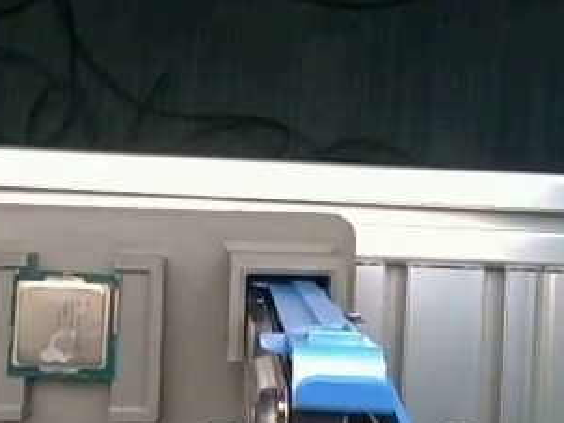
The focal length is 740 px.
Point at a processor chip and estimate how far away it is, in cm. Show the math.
Position in the image: (64, 312)
Endpoints: (61, 377), (67, 275)
Apparent span = sqrt((67 - 61)**2 + (377 - 275)**2) = 102 px
Real span ~ 3.6 cm
Distance = focal length * real span / apparent span = 740 * 3.6 / 102 = 26.1 cm
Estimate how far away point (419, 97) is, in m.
1.149
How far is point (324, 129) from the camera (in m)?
1.133
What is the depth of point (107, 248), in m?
0.271
